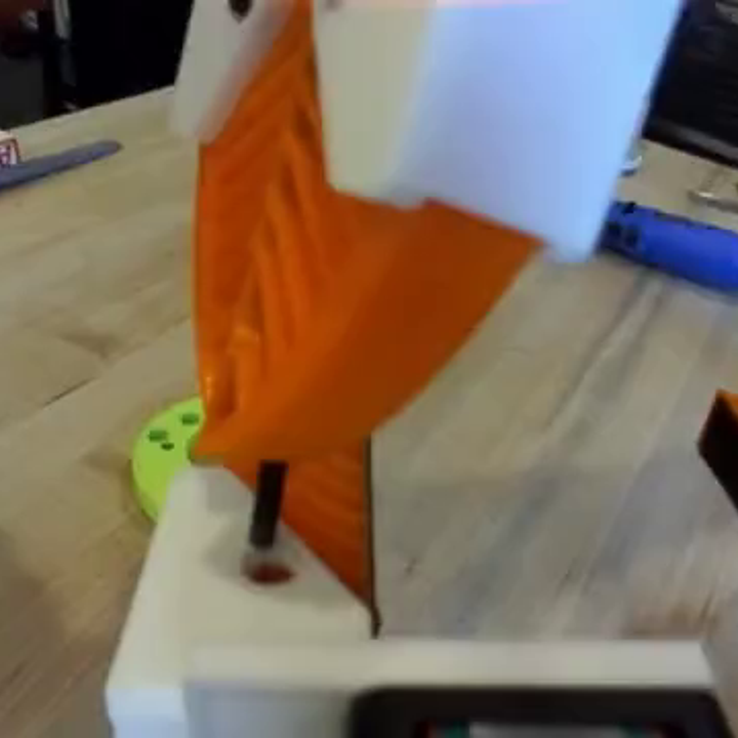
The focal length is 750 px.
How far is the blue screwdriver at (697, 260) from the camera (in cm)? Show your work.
True span ≈ 4.5 cm
Edge pixels: (691, 282), (708, 227)
Span in pixels = √((708 − 691)² + (282 − 227)²) = 58 px
Distance from the camera = focal length × true span / span in pixels = 750 × 4.5 / 58 = 58.2 cm
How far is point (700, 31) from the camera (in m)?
1.602
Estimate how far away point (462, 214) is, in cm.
9.9
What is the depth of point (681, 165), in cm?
83.6
